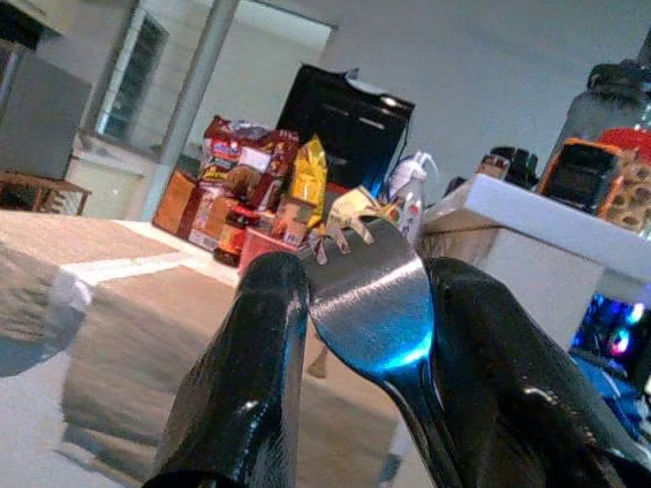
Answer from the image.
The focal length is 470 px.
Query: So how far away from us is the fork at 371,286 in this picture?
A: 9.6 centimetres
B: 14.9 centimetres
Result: A: 9.6 centimetres
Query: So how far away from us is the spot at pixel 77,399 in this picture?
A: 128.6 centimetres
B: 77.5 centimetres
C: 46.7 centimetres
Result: C: 46.7 centimetres
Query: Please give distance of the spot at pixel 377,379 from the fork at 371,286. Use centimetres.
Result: 1.9 centimetres
